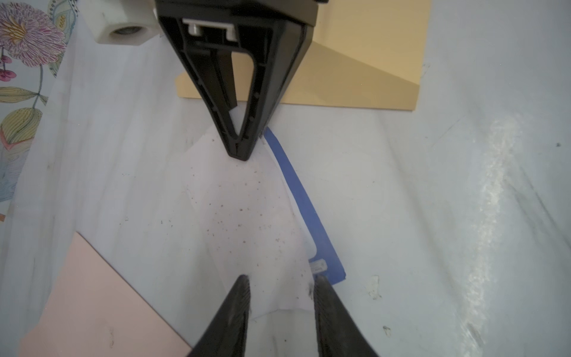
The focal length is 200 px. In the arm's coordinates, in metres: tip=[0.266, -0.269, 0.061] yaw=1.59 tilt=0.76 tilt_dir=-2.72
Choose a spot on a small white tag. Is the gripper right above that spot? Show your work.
Small white tag: pixel (317, 265)
Where the gripper would land: (308, 265)
Gap right in the image ≈ 0.006 m
Gap up in the image ≈ 0.001 m
Image right, in the arm's axes = (cos(yaw), sin(yaw)) = (cos(1.59), sin(1.59)) = (-0.019, 1.000)
Image up, in the arm's axes = (-sin(yaw), cos(yaw)) = (-1.000, -0.019)
Move = gap right × image right + gap up × image up = 0.006 × (-0.019, 1.000) + 0.001 × (-1.000, -0.019) = (-0.001, 0.006) m
Goal = tip + move = (0.266, -0.269) + (-0.001, 0.006) = (0.265, -0.263) m
Length of the move = √((-0.001)² + 0.006²) = 0.006 m
Lined up (within 0.02 m)? 0.006 < 0.02, so yes
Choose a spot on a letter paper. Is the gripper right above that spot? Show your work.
Letter paper: pixel (247, 210)
Where the gripper would land: (308, 265)
Gap right in the image ≈ -0.050 m
Gap up in the image ≈ 0.038 m
Image right, in the arm's axes = (cos(yaw), sin(yaw)) = (cos(1.59), sin(1.59)) = (-0.019, 1.000)
Image up, in the arm's axes = (-sin(yaw), cos(yaw)) = (-1.000, -0.019)
Move = gap right × image right + gap up × image up = -0.050 × (-0.019, 1.000) + 0.038 × (-1.000, -0.019) = (-0.037, -0.051) m
Goal = tip + move = (0.266, -0.269) + (-0.037, -0.051) = (0.229, -0.320) m
Length of the move = √((-0.037)² + (-0.051)²) = 0.063 m
Lined up (within 0.02 m)? 0.063 ≥ 0.02, so no
